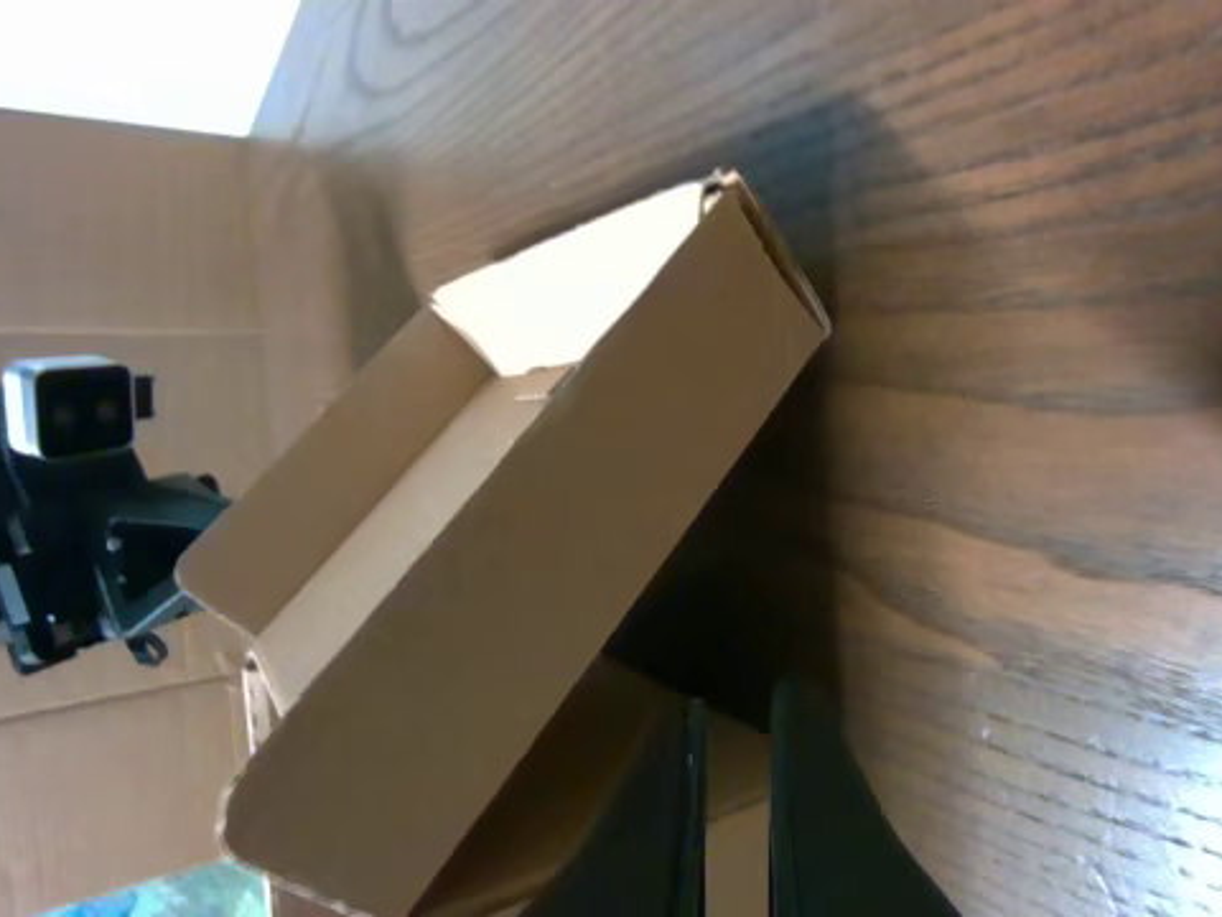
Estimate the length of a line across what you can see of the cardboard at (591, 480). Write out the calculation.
Real span ~ 13.2 cm
Edges: (233, 855), (795, 268)
Span in the image = sqrt((795 - 233)**2 + (855 - 268)**2) = 813 px
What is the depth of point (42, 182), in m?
0.804
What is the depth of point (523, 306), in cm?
26.1
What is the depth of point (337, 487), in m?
0.298
